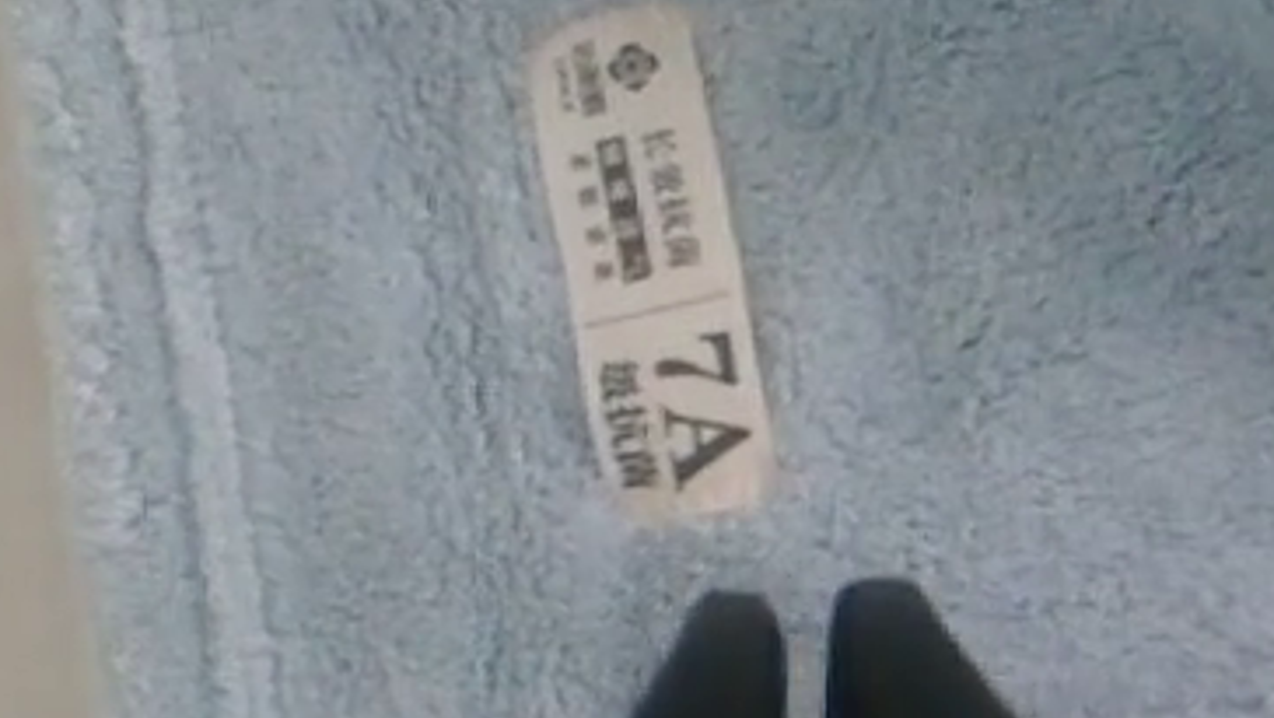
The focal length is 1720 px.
In the real world, how wide is the white label at column 617, row 92?
2.0 centimetres

How far away from the viewer does the white label at column 617, row 92 sit?
19.8 centimetres

